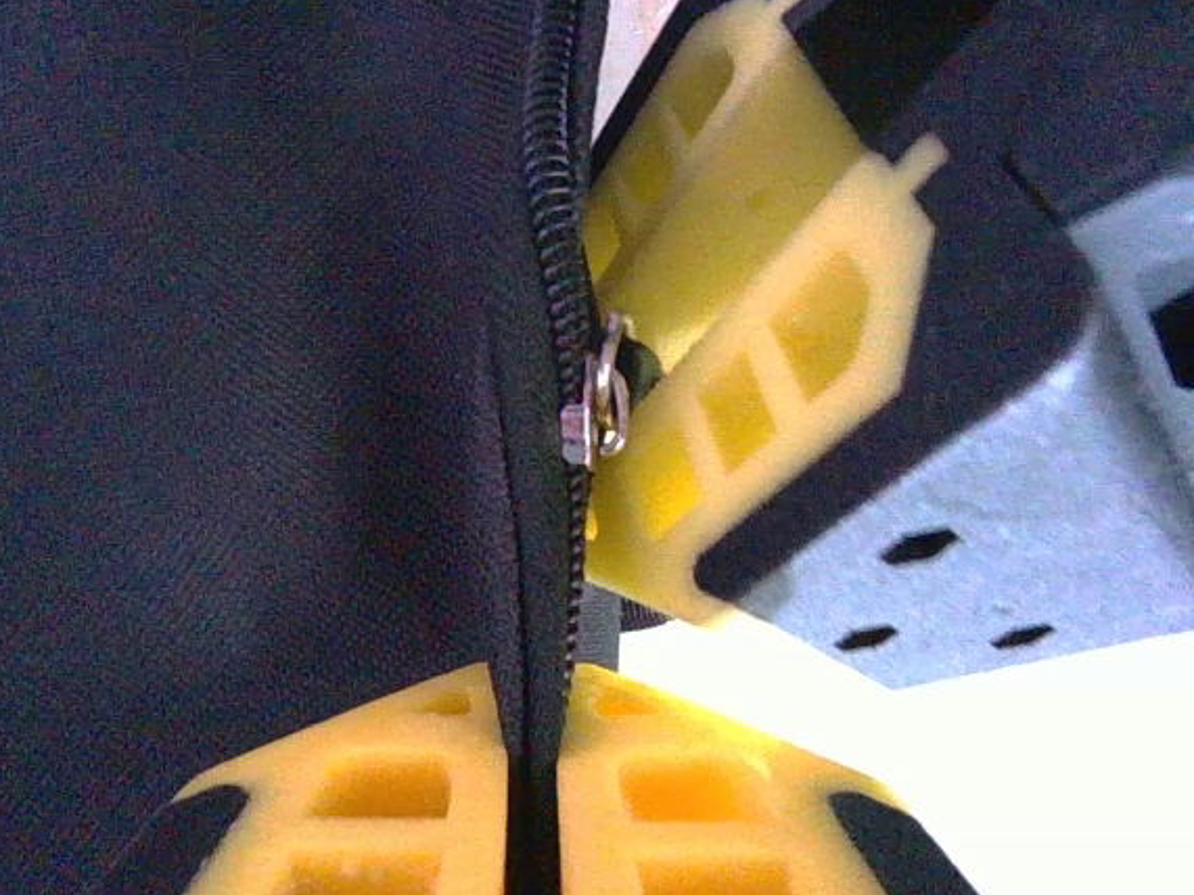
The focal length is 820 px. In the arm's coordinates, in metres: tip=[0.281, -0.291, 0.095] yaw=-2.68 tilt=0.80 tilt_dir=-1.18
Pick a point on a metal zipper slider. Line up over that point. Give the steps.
Metal zipper slider: pixel (592, 408)
Where the gripper would land: (534, 653)
Error right in the image ≈ 0.004 m
Error up in the image ≈ 0.023 m
Image right, in the arm's axes = (cos(yaw), sin(yaw)) = (cos(-2.68), sin(-2.68)) = (-0.895, -0.445)
Image up, in the arm's axes = (-sin(yaw), cos(yaw)) = (0.445, -0.895)
Move = error right × image right + error up × image up = 0.004 × (-0.895, -0.445) + 0.023 × (0.445, -0.895) = (0.007, -0.022) m
Goal = tip + move = (0.281, -0.291) + (0.007, -0.022) = (0.288, -0.313) m
Length of the move = √(0.007² + (-0.022)²) = 0.023 m
Already lined up (within 0.02 m)? 0.023 ≥ 0.02, so no
